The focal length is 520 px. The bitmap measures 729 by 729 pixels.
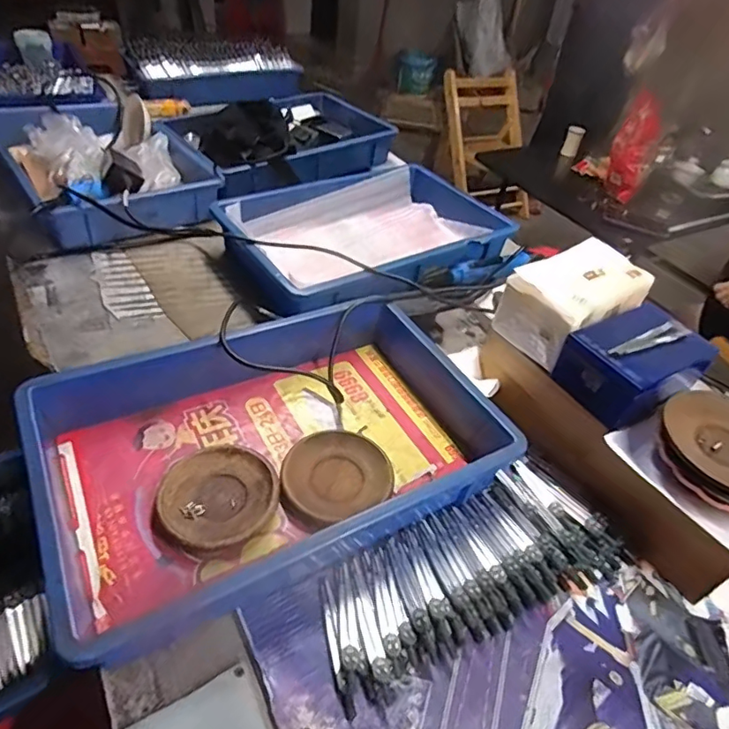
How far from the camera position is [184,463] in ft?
1.746

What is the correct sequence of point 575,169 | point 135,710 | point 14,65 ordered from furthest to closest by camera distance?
1. point 575,169
2. point 14,65
3. point 135,710

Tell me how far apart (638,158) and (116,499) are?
143.0cm

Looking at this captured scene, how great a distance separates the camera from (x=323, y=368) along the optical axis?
0.674 meters

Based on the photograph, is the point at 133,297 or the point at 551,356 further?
the point at 133,297

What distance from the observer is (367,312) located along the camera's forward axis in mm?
682

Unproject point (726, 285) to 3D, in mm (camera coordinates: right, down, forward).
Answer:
(829, -181, 1200)

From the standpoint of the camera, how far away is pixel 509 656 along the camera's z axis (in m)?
0.453

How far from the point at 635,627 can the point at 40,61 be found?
148.9 centimetres

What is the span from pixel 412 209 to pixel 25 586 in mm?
809

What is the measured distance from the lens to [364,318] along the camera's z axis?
68.4 centimetres

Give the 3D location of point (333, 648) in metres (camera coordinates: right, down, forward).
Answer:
(-0.026, 0.236, 0.436)

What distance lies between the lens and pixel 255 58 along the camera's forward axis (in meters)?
1.362

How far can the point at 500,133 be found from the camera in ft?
7.297

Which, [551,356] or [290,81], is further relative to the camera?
[290,81]

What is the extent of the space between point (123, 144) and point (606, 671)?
1.131m

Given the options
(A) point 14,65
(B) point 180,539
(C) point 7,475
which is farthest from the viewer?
(A) point 14,65

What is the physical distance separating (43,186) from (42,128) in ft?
0.474

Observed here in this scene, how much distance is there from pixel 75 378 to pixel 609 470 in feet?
1.817

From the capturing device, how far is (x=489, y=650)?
17.91 inches

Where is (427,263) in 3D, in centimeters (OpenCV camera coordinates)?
(9.5, -15.2, 78.8)

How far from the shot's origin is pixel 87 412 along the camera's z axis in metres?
0.554

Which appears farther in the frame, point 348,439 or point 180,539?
point 348,439
